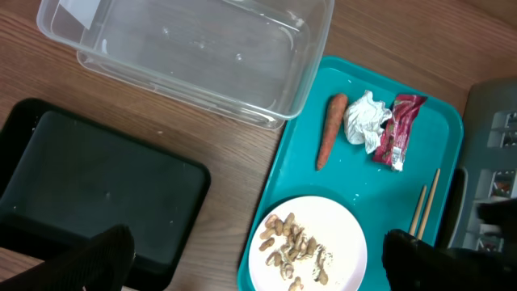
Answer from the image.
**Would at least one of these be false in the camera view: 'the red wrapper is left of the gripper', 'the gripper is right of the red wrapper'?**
yes

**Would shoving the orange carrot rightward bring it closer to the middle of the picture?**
no

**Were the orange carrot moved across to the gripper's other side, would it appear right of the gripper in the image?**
no

